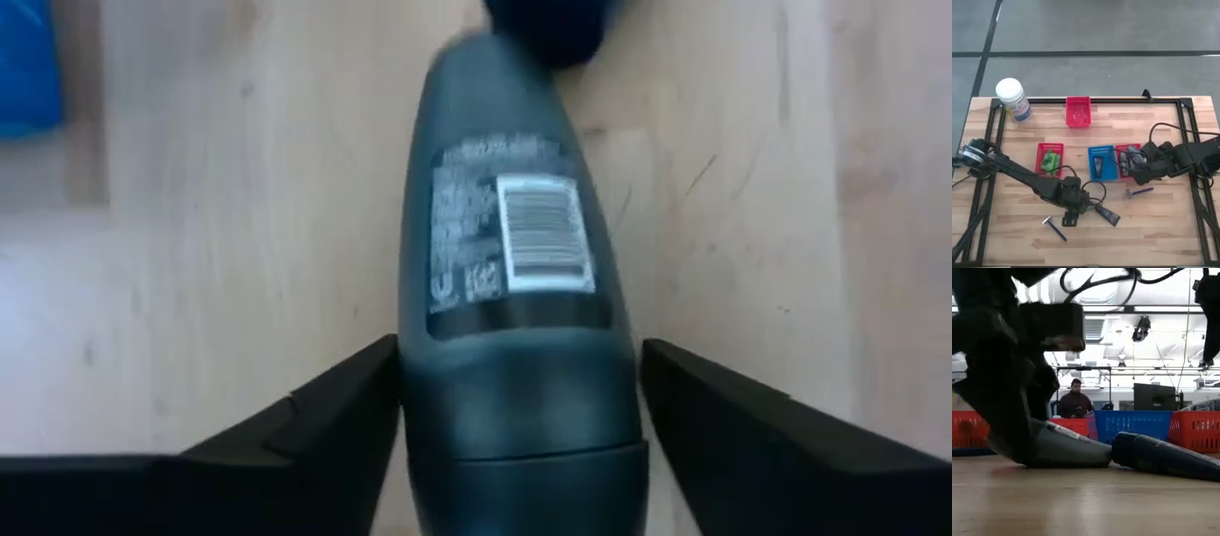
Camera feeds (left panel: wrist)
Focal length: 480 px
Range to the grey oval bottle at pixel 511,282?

Roughly 7.4 centimeters.

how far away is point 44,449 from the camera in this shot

Roughly 10.4 centimeters.

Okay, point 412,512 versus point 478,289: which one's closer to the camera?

Point 478,289.

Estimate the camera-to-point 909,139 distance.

Roughly 11.0 centimeters.

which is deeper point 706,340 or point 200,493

Point 706,340.

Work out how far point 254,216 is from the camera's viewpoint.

Roughly 10.8 centimeters.

